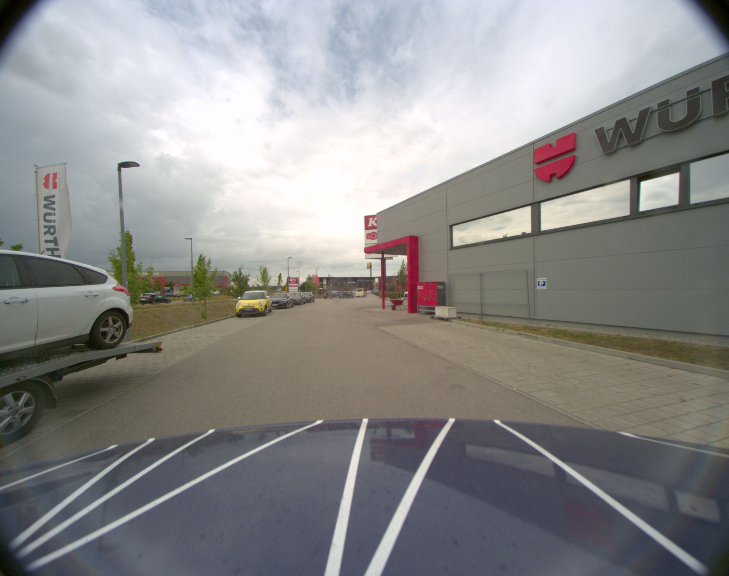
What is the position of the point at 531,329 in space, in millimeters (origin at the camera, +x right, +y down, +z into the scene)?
(5481, 1286, 8471)

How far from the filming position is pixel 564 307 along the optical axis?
8.51 metres

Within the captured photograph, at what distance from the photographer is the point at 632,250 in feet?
23.3

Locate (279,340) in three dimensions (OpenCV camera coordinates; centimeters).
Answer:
(-294, 167, 867)

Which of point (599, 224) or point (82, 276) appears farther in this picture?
point (599, 224)

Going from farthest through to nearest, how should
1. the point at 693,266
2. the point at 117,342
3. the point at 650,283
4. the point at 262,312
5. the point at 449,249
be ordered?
the point at 262,312, the point at 449,249, the point at 650,283, the point at 693,266, the point at 117,342

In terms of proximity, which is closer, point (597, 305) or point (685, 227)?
point (685, 227)

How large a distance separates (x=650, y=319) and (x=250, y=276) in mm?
29894

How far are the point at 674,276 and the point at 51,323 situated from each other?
40.2ft

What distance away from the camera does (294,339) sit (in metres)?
8.73

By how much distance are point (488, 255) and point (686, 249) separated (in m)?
5.28

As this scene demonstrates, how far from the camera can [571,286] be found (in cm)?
831

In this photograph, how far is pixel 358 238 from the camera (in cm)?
6236

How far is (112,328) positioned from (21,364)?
4.17 feet

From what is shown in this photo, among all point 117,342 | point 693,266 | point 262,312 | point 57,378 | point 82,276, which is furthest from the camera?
point 262,312

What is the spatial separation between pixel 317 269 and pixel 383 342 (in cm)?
4488

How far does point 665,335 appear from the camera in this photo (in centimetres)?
668

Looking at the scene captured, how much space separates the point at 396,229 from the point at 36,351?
1492cm

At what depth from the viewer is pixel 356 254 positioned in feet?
59.8

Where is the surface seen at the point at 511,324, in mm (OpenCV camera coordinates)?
(5672, 1331, 9998)

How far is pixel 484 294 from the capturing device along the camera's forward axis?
10987mm

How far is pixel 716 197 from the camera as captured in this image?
5944 millimetres
